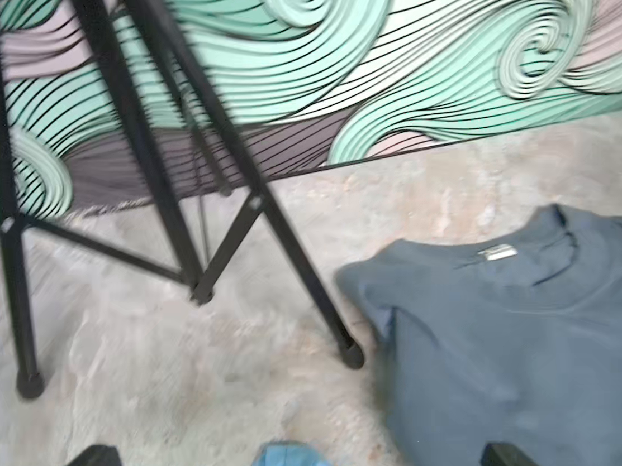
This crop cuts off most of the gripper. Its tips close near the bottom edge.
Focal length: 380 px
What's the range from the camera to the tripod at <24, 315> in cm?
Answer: Depth: 25.2 cm.
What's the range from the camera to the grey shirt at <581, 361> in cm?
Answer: Depth: 28.3 cm.
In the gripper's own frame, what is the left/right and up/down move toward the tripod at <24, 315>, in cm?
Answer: To center the tripod at <24, 315> on the tool axis, the gripper moves 18.5 cm to the left and 6.5 cm down.
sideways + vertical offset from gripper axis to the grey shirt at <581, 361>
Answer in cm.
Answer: Move the gripper 21.2 cm to the right and 11.3 cm down.
